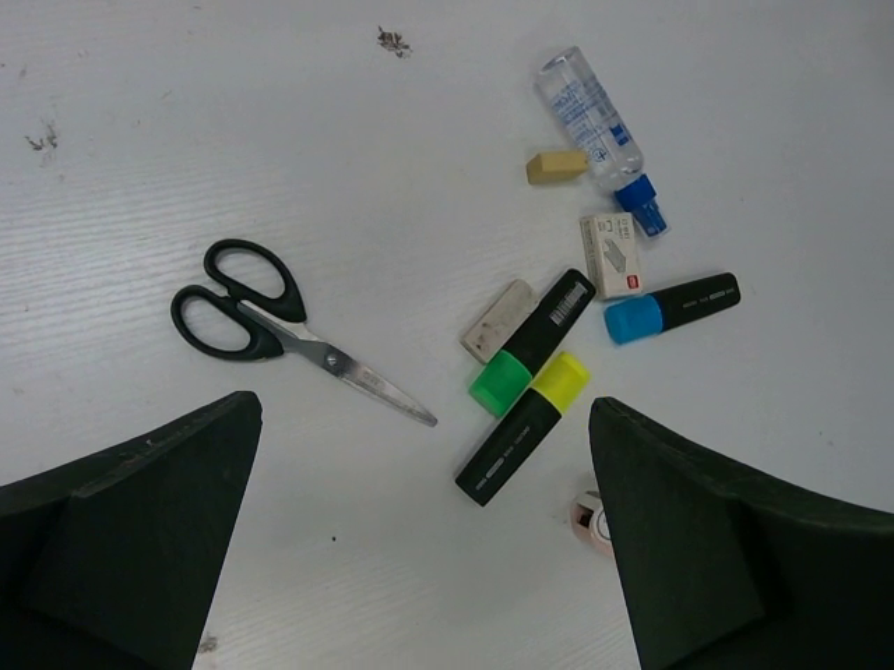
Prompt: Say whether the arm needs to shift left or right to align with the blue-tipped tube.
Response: Right.

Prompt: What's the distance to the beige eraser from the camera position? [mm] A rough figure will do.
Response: 331 millimeters.

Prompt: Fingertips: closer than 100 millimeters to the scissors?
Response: No.

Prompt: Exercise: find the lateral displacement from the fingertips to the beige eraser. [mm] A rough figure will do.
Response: Right 74 millimeters.

